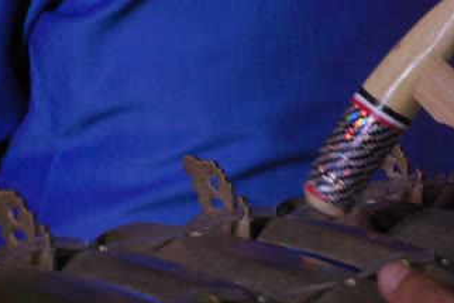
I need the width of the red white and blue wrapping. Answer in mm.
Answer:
around 36 mm
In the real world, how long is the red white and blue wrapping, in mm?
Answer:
around 71 mm
